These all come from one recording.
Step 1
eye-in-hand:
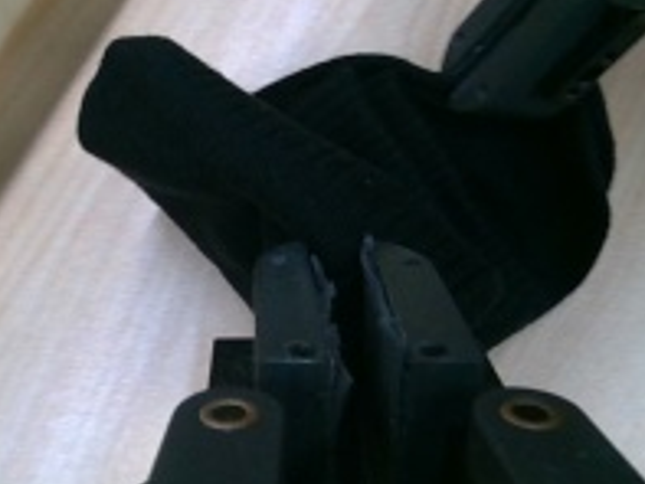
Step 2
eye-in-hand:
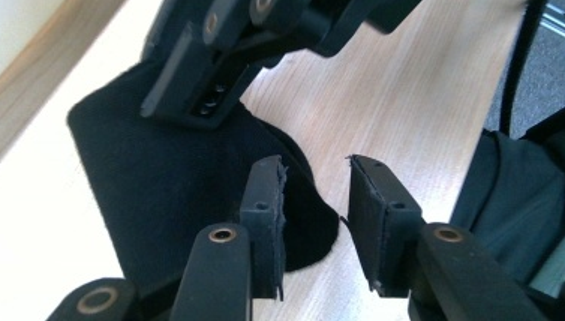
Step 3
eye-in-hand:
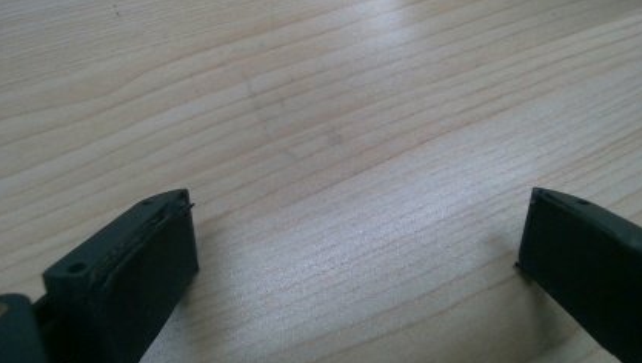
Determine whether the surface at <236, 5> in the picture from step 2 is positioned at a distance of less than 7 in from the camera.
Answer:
Yes
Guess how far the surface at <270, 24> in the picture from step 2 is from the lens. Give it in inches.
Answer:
2.8 in
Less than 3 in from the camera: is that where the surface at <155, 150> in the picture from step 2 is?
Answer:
No
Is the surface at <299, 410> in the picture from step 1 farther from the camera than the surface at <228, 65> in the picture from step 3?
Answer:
No
